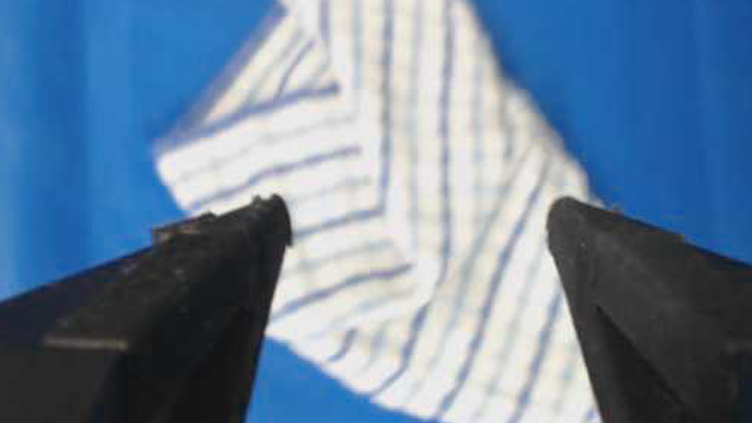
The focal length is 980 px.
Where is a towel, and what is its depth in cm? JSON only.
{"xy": [366, 108], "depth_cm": 37.9}
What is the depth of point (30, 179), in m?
0.39
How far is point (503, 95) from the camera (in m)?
0.40
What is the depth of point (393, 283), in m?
0.37
